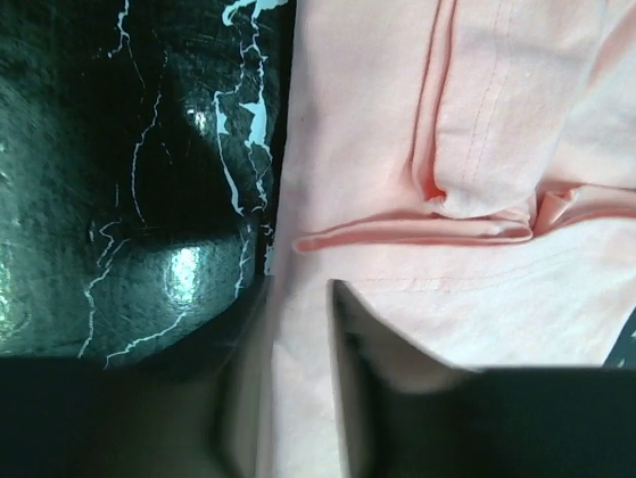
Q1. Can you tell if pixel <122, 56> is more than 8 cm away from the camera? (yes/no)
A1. yes

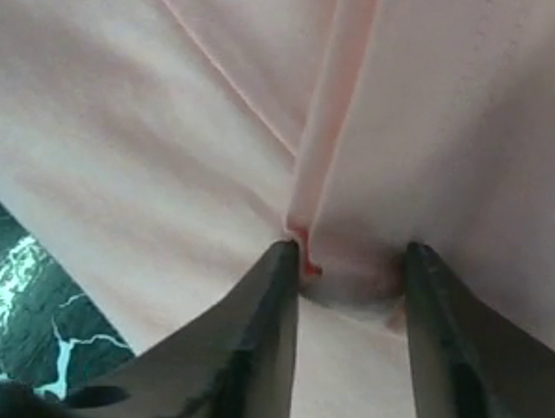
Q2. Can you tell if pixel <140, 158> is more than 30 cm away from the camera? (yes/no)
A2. no

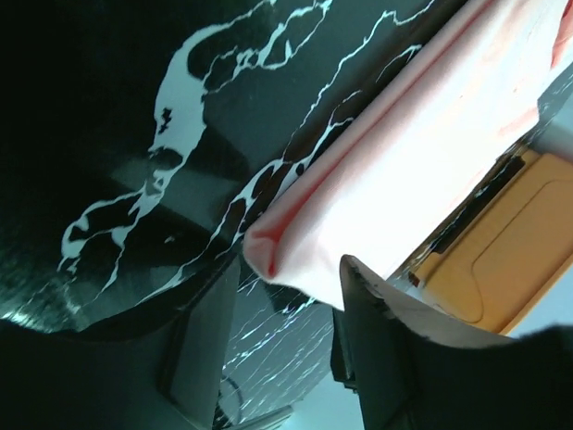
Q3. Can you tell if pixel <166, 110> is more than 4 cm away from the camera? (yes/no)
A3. yes

